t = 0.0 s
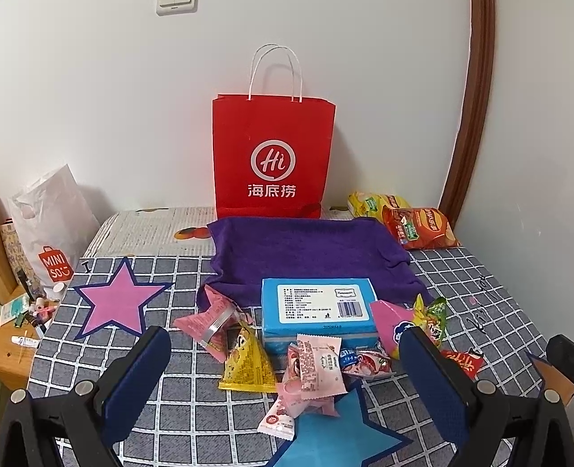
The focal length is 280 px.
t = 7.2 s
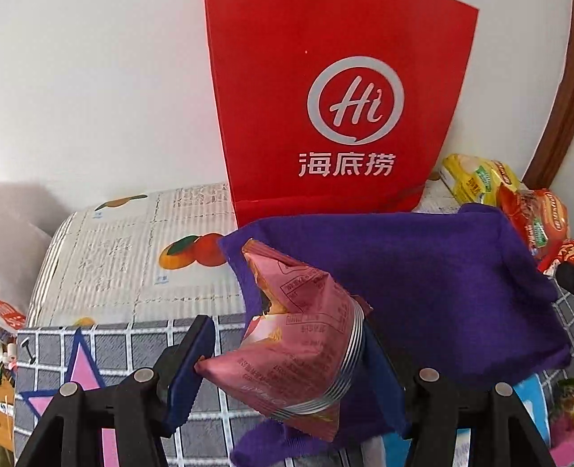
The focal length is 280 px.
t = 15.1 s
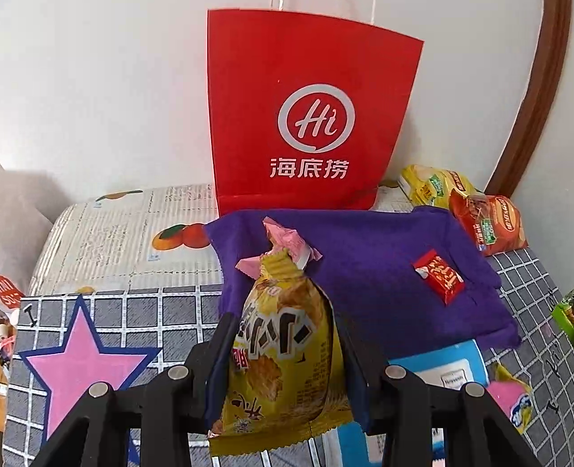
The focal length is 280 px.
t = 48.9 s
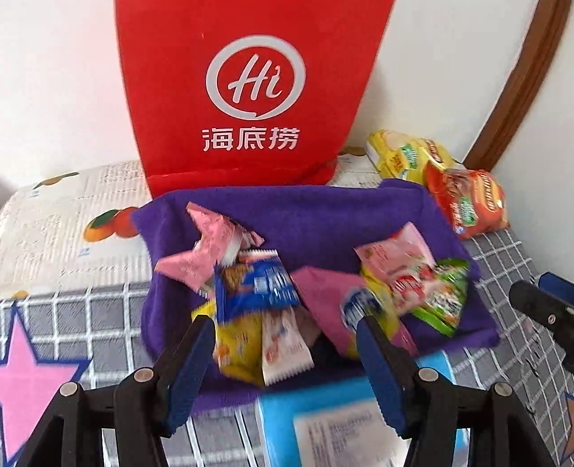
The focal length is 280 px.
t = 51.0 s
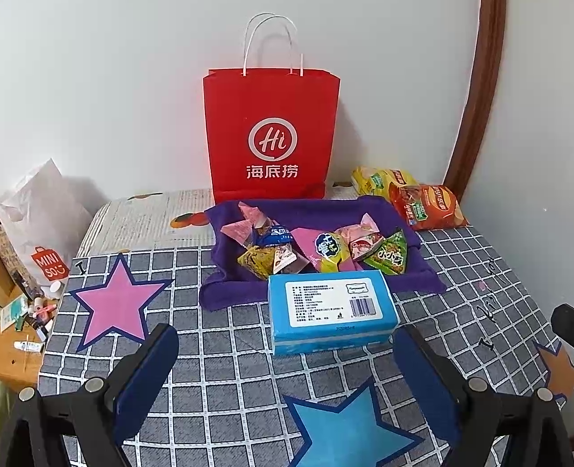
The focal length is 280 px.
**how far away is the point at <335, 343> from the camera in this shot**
317 millimetres, roughly.

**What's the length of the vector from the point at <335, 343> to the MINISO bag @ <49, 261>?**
About 620 millimetres, straight-line.

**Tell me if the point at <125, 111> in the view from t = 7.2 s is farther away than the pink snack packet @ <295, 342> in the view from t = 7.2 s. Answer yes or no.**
Yes.

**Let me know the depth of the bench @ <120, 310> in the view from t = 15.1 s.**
251 millimetres from the camera.

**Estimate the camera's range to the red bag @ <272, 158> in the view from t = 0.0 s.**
I'd say 510 millimetres.

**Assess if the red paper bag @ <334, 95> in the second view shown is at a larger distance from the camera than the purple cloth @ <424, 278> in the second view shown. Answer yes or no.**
No.

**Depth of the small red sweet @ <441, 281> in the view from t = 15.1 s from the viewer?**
That's 306 millimetres.

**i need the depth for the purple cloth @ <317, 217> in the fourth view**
It's about 314 millimetres away.

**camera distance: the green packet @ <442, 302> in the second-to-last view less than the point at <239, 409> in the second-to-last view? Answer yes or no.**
No.

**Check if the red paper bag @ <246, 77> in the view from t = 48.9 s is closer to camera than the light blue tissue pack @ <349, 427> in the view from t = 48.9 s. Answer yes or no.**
No.

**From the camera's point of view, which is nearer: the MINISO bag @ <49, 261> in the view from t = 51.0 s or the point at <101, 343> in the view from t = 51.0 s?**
Should be the point at <101, 343> in the view from t = 51.0 s.

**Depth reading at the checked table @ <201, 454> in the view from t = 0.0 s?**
Around 204 millimetres.

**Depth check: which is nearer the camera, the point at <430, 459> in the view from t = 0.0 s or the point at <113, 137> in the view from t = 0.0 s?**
The nearer one is the point at <430, 459> in the view from t = 0.0 s.

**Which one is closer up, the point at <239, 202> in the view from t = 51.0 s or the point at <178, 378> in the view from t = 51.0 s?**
The point at <178, 378> in the view from t = 51.0 s is closer to the camera.

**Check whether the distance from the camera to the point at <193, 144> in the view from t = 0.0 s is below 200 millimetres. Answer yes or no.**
No.

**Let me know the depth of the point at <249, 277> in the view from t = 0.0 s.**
Roughly 453 millimetres from the viewpoint.

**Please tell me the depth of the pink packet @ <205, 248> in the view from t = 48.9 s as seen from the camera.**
It's 212 millimetres away.

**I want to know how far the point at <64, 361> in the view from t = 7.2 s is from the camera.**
It's 185 millimetres away.

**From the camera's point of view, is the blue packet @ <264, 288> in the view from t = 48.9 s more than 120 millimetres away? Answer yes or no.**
Yes.

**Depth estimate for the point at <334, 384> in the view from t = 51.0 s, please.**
I'd say 293 millimetres.

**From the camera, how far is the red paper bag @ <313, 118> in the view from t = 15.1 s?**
275 millimetres from the camera.

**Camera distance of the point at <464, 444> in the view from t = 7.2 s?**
108 millimetres or so.

